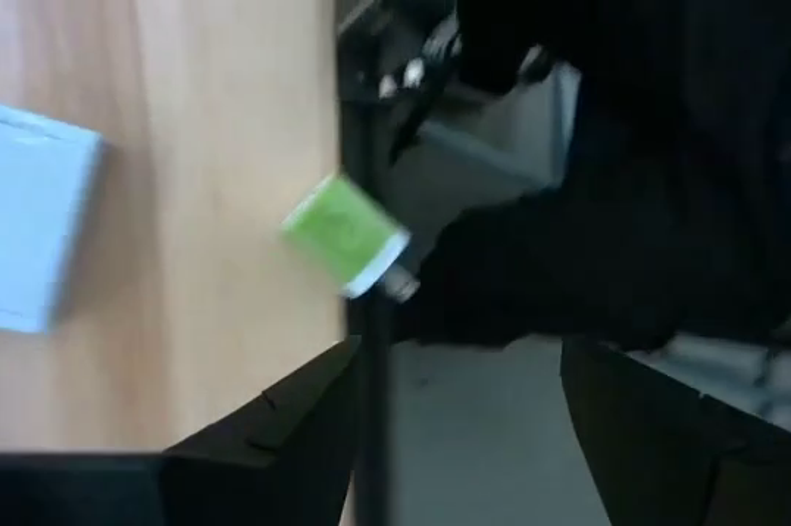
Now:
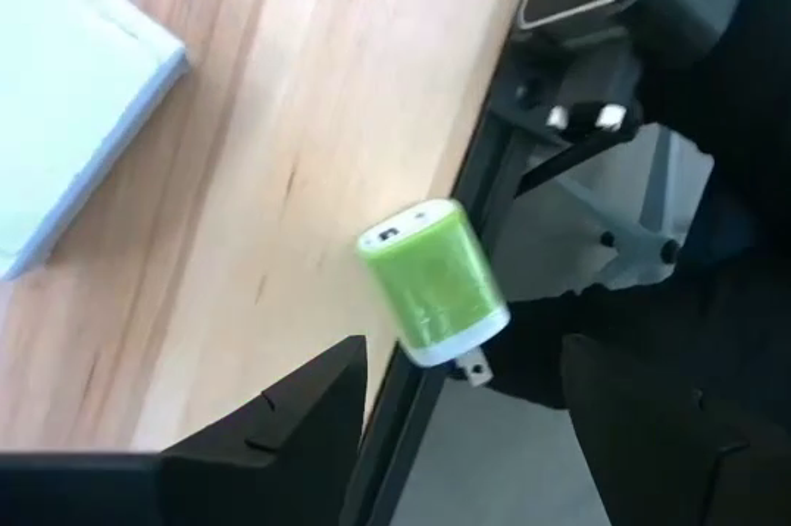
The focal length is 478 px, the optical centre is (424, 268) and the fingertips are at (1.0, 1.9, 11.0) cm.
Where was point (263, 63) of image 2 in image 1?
[164, 124]
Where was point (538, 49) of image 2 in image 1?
[357, 41]
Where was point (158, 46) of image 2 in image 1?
[81, 139]
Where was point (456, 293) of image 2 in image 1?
[360, 231]
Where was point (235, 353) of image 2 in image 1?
[225, 343]
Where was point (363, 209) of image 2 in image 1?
[277, 203]
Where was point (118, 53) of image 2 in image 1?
[46, 153]
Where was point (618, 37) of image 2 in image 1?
[396, 17]
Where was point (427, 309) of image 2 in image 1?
[343, 253]
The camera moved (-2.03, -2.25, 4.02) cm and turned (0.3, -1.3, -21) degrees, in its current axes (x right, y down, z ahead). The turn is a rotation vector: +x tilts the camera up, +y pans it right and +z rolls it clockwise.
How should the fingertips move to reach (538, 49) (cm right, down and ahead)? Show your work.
Match in image 1: (357, 41)
Lens distortion: small
Corrected for the turn = (357, 41) rotated by (-0.3, 1.3, 21) degrees = (453, 37)
Parallax in x = 453 − 538 = -85 px
Pixels from centre = 453 − 424 = 29 px
Depth = (focal length × move right − pixels from centre × move ahead) ÷ parallax = (478 × (-2.03) − 29 × 4.02) ÷ (-85) = (-970.34 − 116.58) ÷ (-85) = -1086.92 ÷ (-85) = 12.8 cm
Right of the camera = (x − centre x) × depth ÷ focal length = (538 − 424) × 12.8 ÷ 478 = 3.1 cm
Down from the camera = (y − centre y) × depth ÷ focal length = (49 − 268) × 12.8 ÷ 478 = -5.9 cm
From the fingertips = (right, down, depth) − fingertips = (3.1, -5.9, 12.8) − (1.0, 1.9, 11.0) = (2.1, -7.8, 1.8) cm
If I closed now, would that point be between the fingertips? no
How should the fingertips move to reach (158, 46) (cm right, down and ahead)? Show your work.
Match in image 1: (81, 139)
Lens distortion: small, but the point shifts too little to triangulate reliably
Depth ≈ 9.4 cm
Right of the camera = (x − centre x) × depth ÷ focal length = (158 − 424) × 9.4 ÷ 478 = -5.2 cm
Down from the camera = (y − centre y) × depth ÷ focal length = (46 − 268) × 9.4 ÷ 478 = -4.4 cm
From the fingertips = (right, down, depth) − fingertips = (-5.2, -4.4, 9.4) − (1.0, 1.9, 11.0) = (-6.2, -6.3, -1.6) cm
If I closed now, would that point be between the fingertips? no
